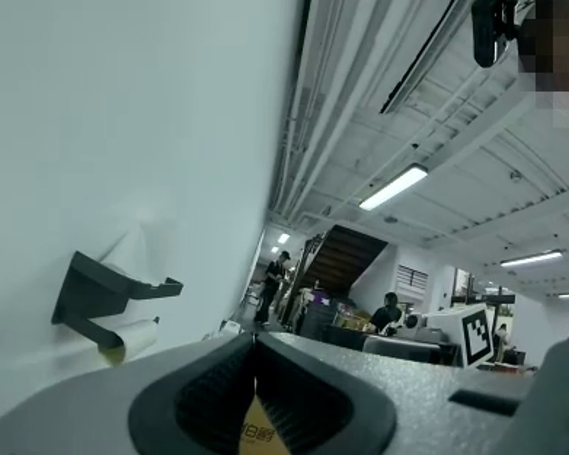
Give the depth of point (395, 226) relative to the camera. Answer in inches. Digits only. 160.3
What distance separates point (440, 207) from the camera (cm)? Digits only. 301.0
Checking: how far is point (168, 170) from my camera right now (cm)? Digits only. 34.7
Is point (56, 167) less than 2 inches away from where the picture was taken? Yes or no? no
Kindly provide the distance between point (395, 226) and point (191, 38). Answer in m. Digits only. 4.430
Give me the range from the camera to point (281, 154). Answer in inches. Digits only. 102.7
